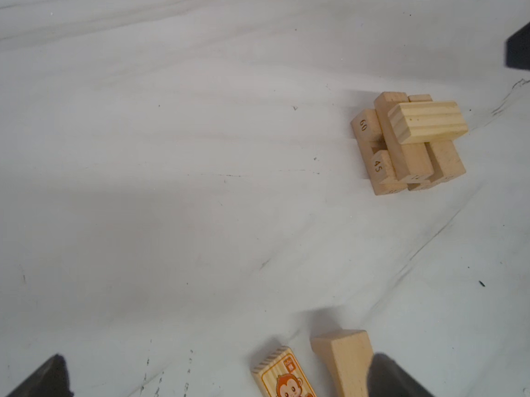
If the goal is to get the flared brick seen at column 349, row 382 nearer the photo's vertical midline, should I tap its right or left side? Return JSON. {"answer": "right"}
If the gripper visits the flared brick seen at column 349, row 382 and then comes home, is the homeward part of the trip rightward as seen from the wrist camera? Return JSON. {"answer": "no"}
